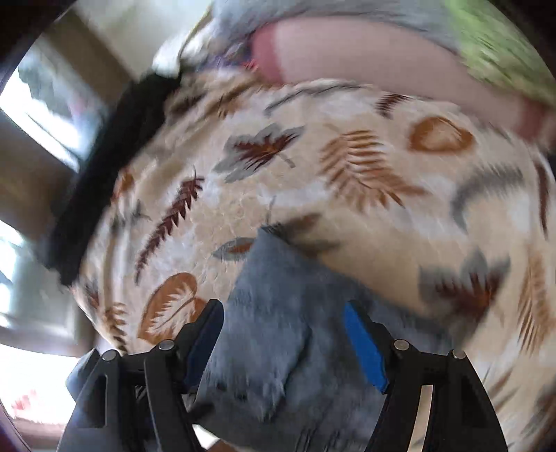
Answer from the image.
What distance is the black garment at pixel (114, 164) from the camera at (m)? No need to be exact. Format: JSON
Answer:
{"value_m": 0.43}
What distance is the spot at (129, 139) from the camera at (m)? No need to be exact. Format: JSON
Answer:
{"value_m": 0.44}
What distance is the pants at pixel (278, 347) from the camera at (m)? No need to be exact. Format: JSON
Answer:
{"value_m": 0.17}
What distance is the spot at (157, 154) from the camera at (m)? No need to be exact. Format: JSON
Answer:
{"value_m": 0.38}
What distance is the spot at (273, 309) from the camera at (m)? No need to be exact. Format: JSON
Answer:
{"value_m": 0.18}
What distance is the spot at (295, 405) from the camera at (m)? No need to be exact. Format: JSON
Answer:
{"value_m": 0.16}
